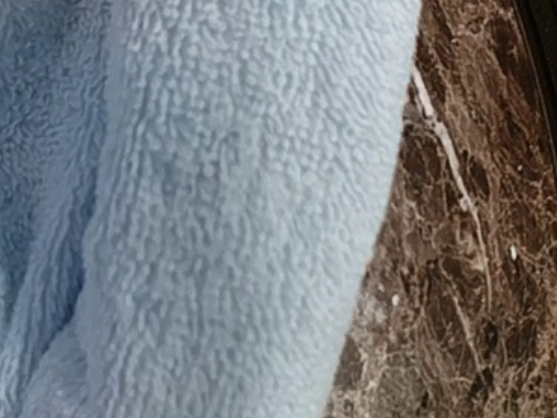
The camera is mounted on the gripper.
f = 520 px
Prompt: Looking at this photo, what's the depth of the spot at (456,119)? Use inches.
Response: roughly 6.8 inches

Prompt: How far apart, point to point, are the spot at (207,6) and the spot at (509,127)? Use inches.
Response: roughly 6.2 inches

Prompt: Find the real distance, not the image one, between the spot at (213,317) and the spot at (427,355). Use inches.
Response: roughly 4.0 inches

